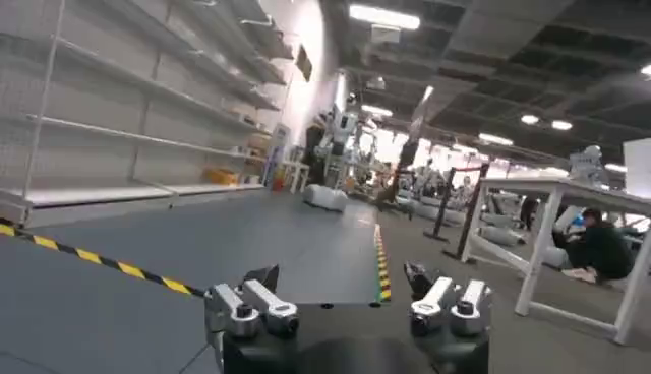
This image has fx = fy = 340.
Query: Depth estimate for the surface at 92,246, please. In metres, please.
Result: approximately 1.32 meters
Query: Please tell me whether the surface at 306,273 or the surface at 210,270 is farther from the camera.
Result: the surface at 306,273
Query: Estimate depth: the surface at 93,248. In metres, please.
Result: approximately 1.31 meters
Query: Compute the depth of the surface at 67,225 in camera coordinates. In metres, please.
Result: approximately 1.51 meters
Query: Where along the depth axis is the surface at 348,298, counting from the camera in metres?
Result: approximately 1.48 meters
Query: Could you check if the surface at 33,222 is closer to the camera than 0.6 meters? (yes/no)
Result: no
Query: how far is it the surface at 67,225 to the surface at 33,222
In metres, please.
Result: approximately 0.14 meters
